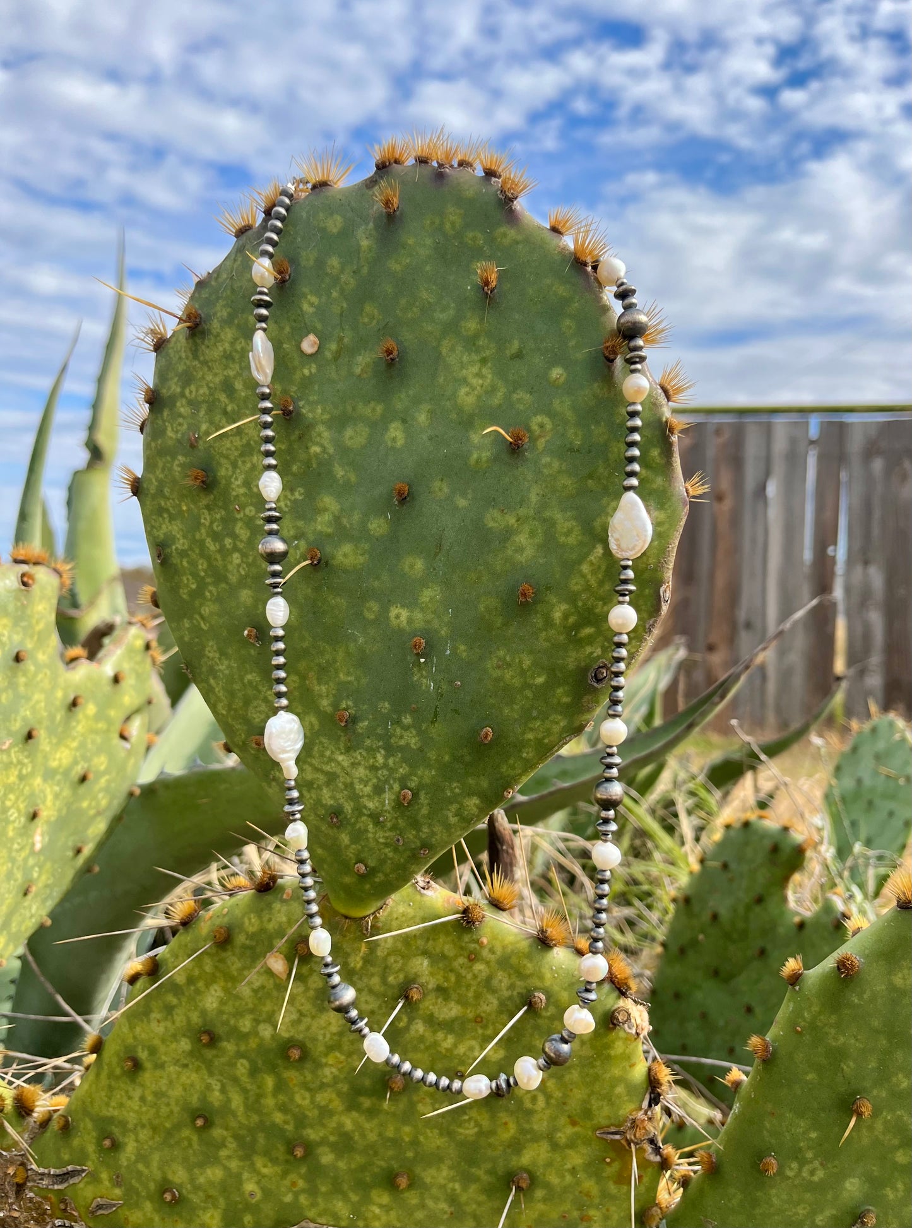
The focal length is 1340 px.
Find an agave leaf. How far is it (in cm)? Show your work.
Location: (94, 503)
Opposite edges: (80, 640), (120, 242)
Size in pixels = sqrt((120 - 80)^2 + (640 - 242)^2) = 400 px
Actual size: about 27.6 cm
Distance from the camera = focal length * actual size / size in pixels = 1340 * 27.6 / 400 = 92.5 cm
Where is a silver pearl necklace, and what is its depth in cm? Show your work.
Location: (611, 726)
Opposite edges: (288, 188), (479, 1094)
Size in pixels = sqrt((479 - 288)^2 + (1094 - 188)^2) = 926 px
Actual size: about 25.7 cm
Distance from the camera = focal length * actual size / size in pixels = 1340 * 25.7 / 926 = 37.2 cm
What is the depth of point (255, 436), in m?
0.39
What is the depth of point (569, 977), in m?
0.38
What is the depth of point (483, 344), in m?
0.36
